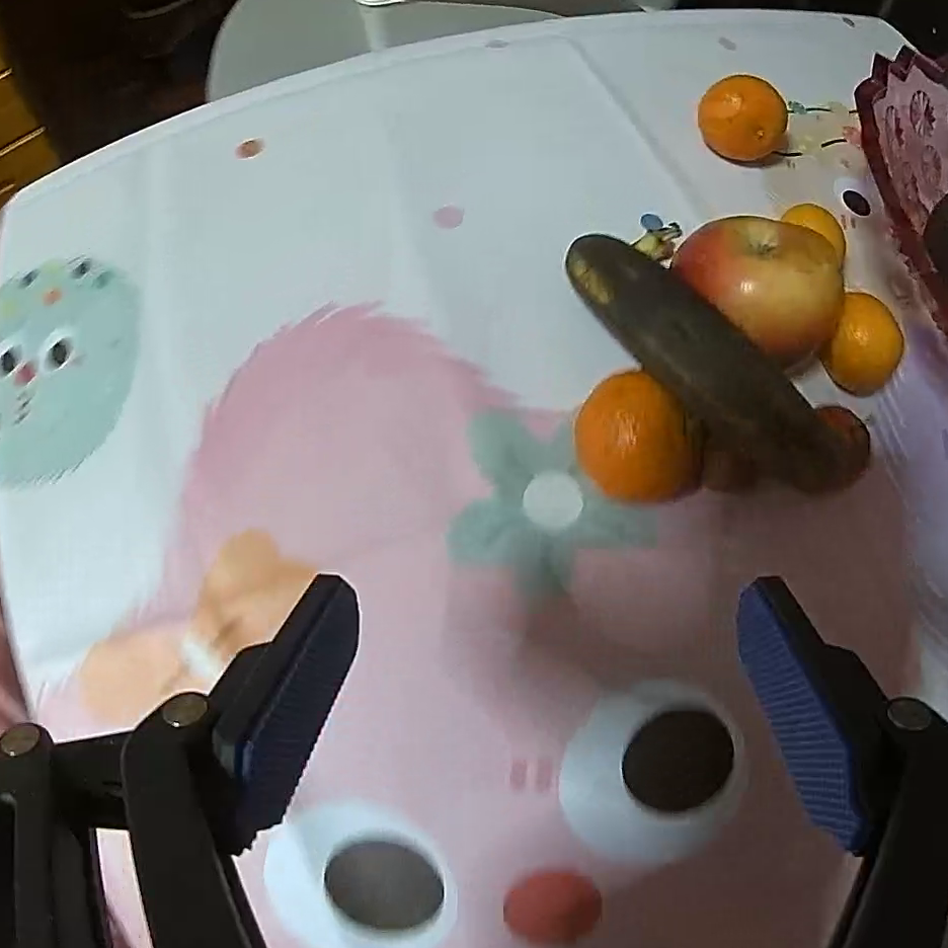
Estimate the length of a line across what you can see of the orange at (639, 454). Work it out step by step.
True span ≈ 4.5 cm
Edges: (603, 380), (663, 502)
Apparent span = √((663 - 603)² + (502 - 380)²) = 136 px
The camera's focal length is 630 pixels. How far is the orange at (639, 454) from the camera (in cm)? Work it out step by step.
Distance from the camera = focal length · true span / apparent span = 630 · 4.5 / 136 = 20.8 cm
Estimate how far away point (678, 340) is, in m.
0.181
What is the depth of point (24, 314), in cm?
22.0
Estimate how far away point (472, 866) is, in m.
0.172
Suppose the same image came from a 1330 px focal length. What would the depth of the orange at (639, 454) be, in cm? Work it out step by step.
Distance from the camera = focal length · true span / apparent span = 1330 · 4.5 / 136 = 44.0 cm
